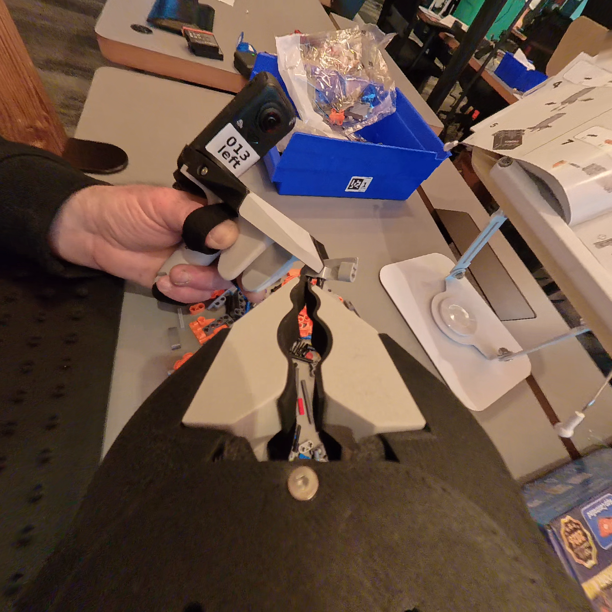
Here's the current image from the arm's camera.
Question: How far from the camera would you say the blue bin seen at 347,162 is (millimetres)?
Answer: Approximately 380 millimetres.

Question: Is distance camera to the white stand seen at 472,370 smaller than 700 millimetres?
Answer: Yes

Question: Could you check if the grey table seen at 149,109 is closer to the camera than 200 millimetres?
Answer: No

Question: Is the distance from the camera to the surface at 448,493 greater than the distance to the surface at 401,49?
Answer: No

